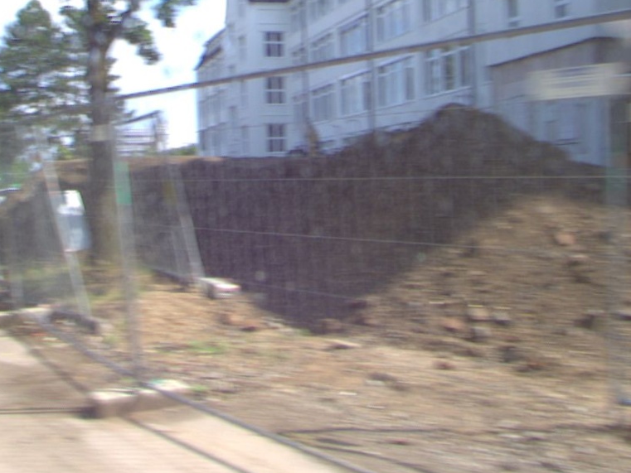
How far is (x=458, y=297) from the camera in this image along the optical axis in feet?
25.7

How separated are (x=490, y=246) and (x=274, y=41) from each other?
6642 centimetres

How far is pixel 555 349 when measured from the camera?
6867 millimetres

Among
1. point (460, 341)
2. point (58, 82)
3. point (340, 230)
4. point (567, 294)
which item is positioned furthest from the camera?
point (58, 82)

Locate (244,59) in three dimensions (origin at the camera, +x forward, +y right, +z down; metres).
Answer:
(72.01, -6.48, -15.28)

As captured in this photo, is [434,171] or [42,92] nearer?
[434,171]

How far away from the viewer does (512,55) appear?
3411 cm

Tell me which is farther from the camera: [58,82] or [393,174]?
[58,82]

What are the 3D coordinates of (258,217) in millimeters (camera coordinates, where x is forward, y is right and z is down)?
(11721, -840, -272)

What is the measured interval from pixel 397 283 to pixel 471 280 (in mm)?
709

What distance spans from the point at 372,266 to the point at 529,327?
1.81 m

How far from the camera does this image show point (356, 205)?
959 centimetres

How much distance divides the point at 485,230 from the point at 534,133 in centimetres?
2601

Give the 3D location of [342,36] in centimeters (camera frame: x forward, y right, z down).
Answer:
(6098, 199, -1444)

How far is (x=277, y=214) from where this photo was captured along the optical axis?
11.4 meters

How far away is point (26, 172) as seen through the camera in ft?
24.5

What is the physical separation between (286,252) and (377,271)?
5.05 feet

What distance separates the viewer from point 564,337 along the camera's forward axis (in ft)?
23.5

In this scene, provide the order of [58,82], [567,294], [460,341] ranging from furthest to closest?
[58,82], [567,294], [460,341]

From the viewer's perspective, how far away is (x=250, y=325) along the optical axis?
8.36 m

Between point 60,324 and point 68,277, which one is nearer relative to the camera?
point 60,324

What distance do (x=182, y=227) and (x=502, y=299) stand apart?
22.5 feet

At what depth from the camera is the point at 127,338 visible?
7498 millimetres
